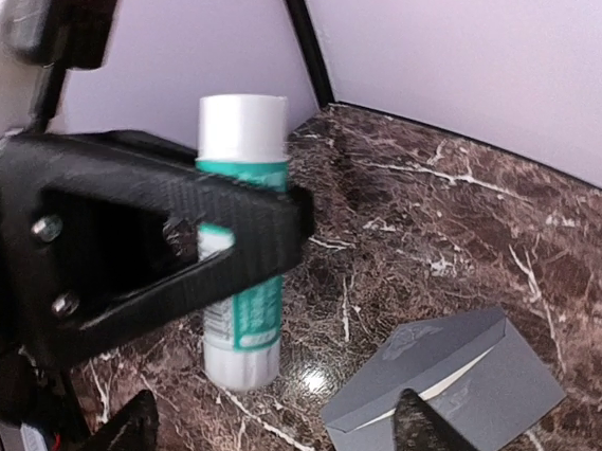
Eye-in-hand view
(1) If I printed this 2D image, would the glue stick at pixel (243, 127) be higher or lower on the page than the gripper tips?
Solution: Higher.
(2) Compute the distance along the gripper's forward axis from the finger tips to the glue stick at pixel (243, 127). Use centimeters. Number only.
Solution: 2.4
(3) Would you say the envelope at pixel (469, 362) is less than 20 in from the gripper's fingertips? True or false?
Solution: True.
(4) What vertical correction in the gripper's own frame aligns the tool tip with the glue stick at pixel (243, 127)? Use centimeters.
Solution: 7.2 up
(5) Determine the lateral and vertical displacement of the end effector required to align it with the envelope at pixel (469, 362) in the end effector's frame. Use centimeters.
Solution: 19.3 right / 16.8 down
